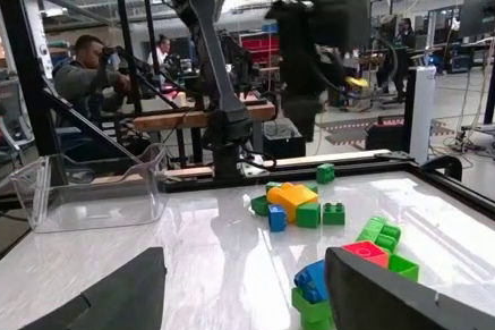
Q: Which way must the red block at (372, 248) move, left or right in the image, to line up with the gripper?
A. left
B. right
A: A
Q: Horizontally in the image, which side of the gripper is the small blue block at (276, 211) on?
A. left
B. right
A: B
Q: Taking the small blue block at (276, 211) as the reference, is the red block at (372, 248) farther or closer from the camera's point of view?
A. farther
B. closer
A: B
